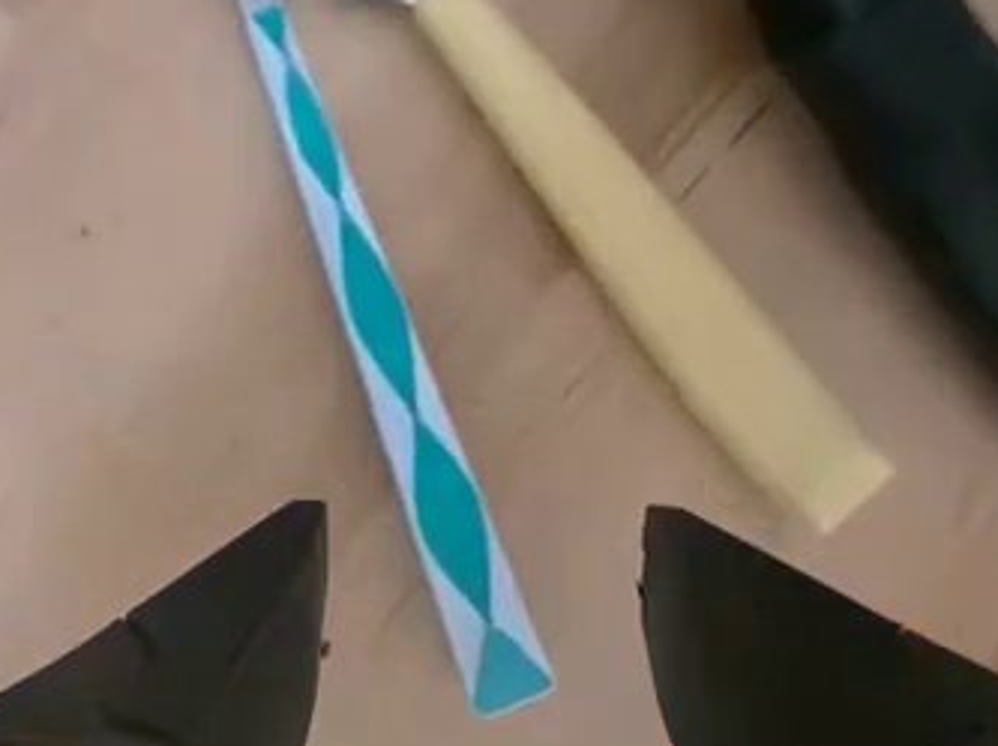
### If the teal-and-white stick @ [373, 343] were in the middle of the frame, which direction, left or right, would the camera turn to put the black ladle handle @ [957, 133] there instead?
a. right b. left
a. right

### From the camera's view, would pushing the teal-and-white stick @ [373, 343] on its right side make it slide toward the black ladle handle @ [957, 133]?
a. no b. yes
a. no

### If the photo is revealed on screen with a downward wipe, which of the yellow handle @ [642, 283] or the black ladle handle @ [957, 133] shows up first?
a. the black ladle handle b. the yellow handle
a. the black ladle handle

